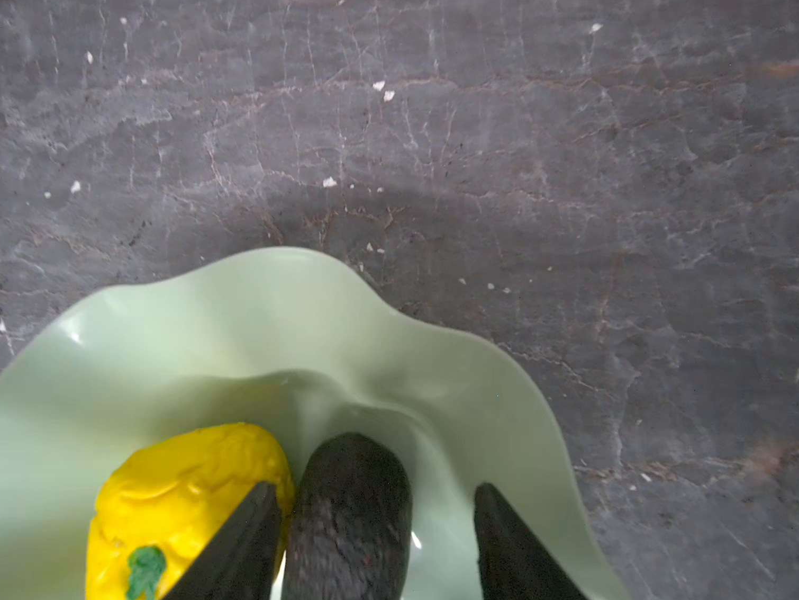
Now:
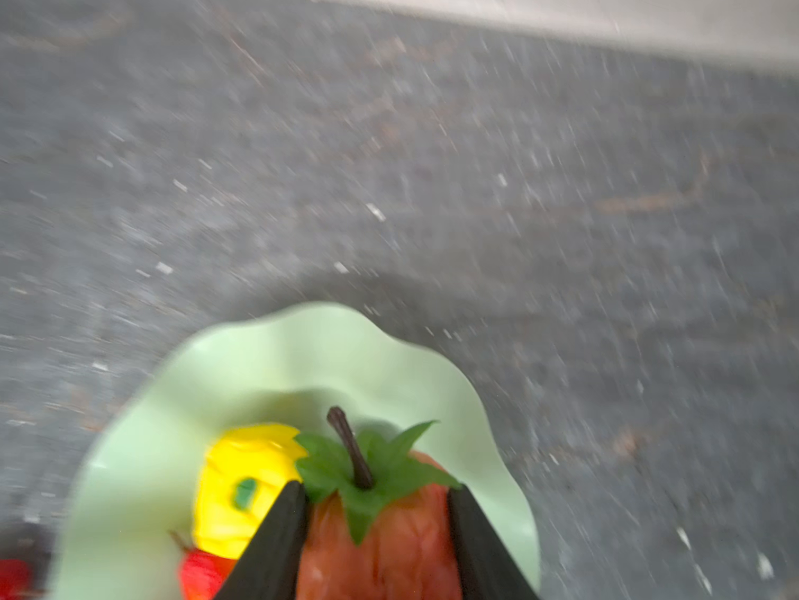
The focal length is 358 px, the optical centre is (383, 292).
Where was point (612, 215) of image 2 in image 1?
[784, 84]
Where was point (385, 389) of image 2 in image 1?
[390, 385]
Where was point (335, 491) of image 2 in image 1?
moved
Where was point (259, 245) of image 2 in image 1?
[205, 148]
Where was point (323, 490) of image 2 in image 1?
moved
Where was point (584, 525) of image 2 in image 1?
[685, 571]
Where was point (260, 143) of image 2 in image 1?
out of view
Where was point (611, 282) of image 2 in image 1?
[769, 202]
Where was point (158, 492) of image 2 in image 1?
[51, 530]
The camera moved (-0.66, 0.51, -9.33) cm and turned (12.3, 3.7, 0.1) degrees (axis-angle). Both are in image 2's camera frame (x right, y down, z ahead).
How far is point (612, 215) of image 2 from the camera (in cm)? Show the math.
Match in image 1: (784, 84)
Lens distortion: small, but non-square pixels can throw off triangulation
Estimated depth ≈ 29.5 cm
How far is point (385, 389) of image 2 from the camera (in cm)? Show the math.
Match in image 1: (390, 385)
Lens distortion: small
Without the rotation = (390, 385) rotated by (-12.3, -3.7, -0.1) degrees = (367, 473)
Shift in y = 473 − 389 = 84 px
Pixels from centre = 473 − 292 = 181 px
Depth = (focal length × move down − pixels from centre × move ahead) / shift = (358 × 0.51 − 181 × (-9.33)) / 84 = (182.58 − (-1688.73)) / 84 = 1871.31 / 84 = 22.3 cm
